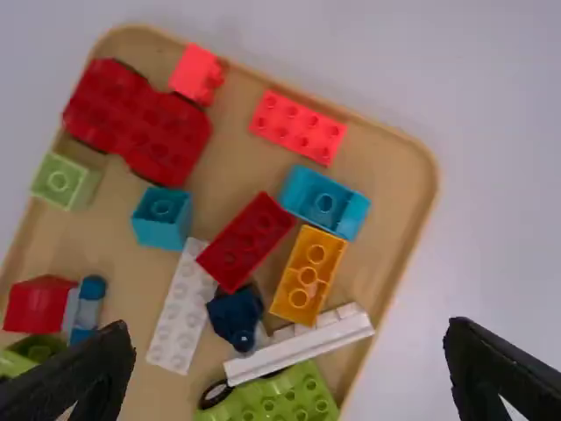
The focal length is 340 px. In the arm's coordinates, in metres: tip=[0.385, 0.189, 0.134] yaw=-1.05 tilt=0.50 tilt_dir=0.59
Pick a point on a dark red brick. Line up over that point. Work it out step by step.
Dark red brick: at (245, 242)
Where the gripper would land: (297, 273)
Gap right in the picture ~ -0.034 m
Gap up in the picture ~ 0.022 m
Picture right, in the arm's axes = (cos(yaw), sin(yaw)) = (cos(-1.05), sin(-1.05)) = (0.498, -0.867)
Picture up, in the arm's axes = (-sin(yaw), cos(yaw)) = (0.867, 0.498)
Move = gap right * picture right + gap up * picture up = -0.034 * (0.498, -0.867) + 0.022 * (0.867, 0.498) = (0.002, 0.040) m
New position = tip + move = (0.385, 0.189) + (0.002, 0.040) = (0.387, 0.229) m
Length of the move = sqrt(0.002**2 + 0.040**2) = 0.040 m
Lined up before moving (within 0.02 m)? 0.040 >= 0.02, so no
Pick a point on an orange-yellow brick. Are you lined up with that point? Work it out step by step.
Orange-yellow brick: at (309, 274)
Where the gripper would land: (297, 273)
Gap right in the picture ~ 0.008 m
Gap up in the picture ~ 0.000 m
Picture right, in the arm's axes = (cos(yaw), sin(yaw)) = (cos(-1.05), sin(-1.05)) = (0.498, -0.867)
Picture up, in the arm's axes = (-sin(yaw), cos(yaw)) = (0.867, 0.498)
Move = gap right * picture right + gap up * picture up = 0.008 * (0.498, -0.867) + 0.000 * (0.867, 0.498) = (0.004, -0.007) m
New position = tip + move = (0.385, 0.189) + (0.004, -0.007) = (0.389, 0.182) m
Length of the move = sqrt(0.004**2 + (-0.007)**2) = 0.008 m
Lined up (within 0.02 m)? 0.008 < 0.02, so yes
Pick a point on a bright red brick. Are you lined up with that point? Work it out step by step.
Bright red brick: at (299, 126)
Where the gripper would land: (297, 273)
Gap right in the picture ~ 0.002 m
Gap up in the picture ~ 0.104 m
Picture right, in the arm's axes = (cos(yaw), sin(yaw)) = (cos(-1.05), sin(-1.05)) = (0.498, -0.867)
Picture up, in the arm's axes = (-sin(yaw), cos(yaw)) = (0.867, 0.498)
Move = gap right * picture right + gap up * picture up = 0.002 * (0.498, -0.867) + 0.104 * (0.867, 0.498) = (0.091, 0.050) m
New position = tip + move = (0.385, 0.189) + (0.091, 0.050) = (0.476, 0.239) m
Length of the move = sqrt(0.091**2 + 0.050**2) = 0.104 m
Lined up (within 0.02 m)? 0.104 >= 0.02, so no
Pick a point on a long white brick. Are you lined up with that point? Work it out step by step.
Long white brick: at (181, 310)
Where the gripper would land: (297, 273)
Gap right in the picture ~ -0.084 m
Gap up in the picture ~ -0.028 m
Picture right, in the arm's axes = (cos(yaw), sin(yaw)) = (cos(-1.05), sin(-1.05)) = (0.498, -0.867)
Picture up, in the arm's axes = (-sin(yaw), cos(yaw)) = (0.867, 0.498)
Move = gap right * picture right + gap up * picture up = -0.084 * (0.498, -0.867) + (-0.028) * (0.867, 0.498) = (-0.066, 0.059) m
New position = tip + move = (0.385, 0.189) + (-0.066, 0.059) = (0.319, 0.248) m
Length of the move = sqrt((-0.066)**2 + 0.059**2) = 0.089 m
Lined up (within 0.02 m)? 0.089 >= 0.02, so no
